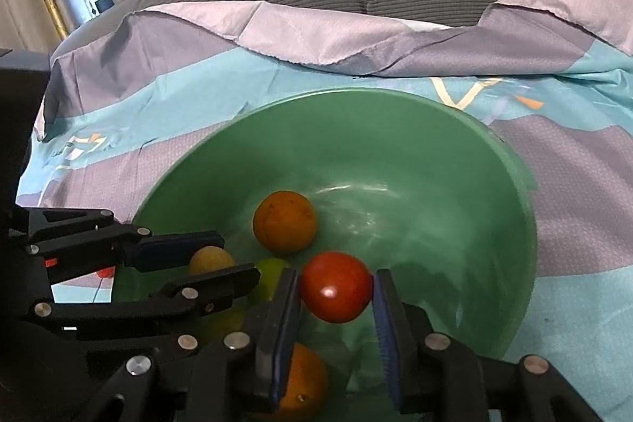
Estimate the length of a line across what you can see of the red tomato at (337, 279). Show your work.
Real span ~ 2.6 cm
Endpoints: (337, 251), (337, 323)
Apparent span = 323 - 251 = 72 px
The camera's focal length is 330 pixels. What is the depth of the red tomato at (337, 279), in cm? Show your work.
Depth = focal length * real span / apparent span = 330 * 2.6 / 72 = 11.9 cm
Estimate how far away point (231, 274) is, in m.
0.143
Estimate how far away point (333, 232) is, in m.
0.219
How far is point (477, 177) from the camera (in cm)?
15.7
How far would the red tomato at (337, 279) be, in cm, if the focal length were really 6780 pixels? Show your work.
Depth = focal length * real span / apparent span = 6780 * 2.6 / 72 = 244.8 cm
